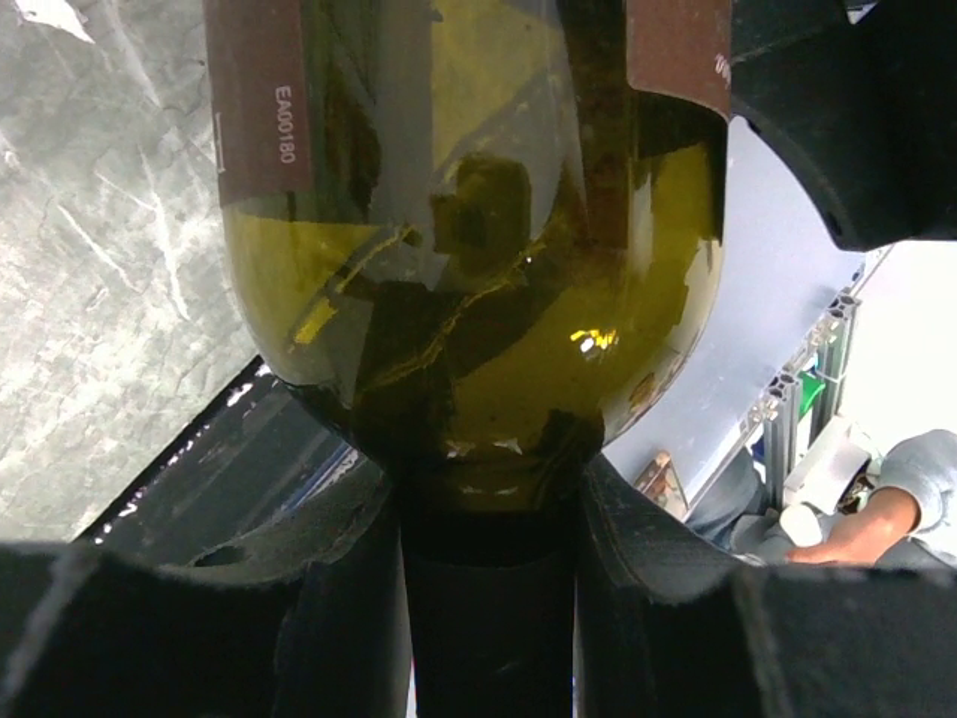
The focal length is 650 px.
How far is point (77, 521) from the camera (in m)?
0.215
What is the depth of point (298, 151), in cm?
6.9
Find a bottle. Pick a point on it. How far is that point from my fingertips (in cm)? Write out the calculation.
Where the fingertips would meet: pixel (499, 439), depth: about 14.9 cm
Bottle: pixel (473, 145), depth: about 6.7 cm
Ahead = object depth - fingertip depth = 6.7 - 14.9 = -8.2 cm
Right of the fingertips: about 0.1 cm
Down from the fingertips: about -4.0 cm
Distance = sqrt(ahead^2 + right^2 + down^2) = sqrt((-8.2)^2 + 0.1^2 + (-4.0)^2) = 9.1 cm
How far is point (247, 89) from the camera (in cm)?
7.1
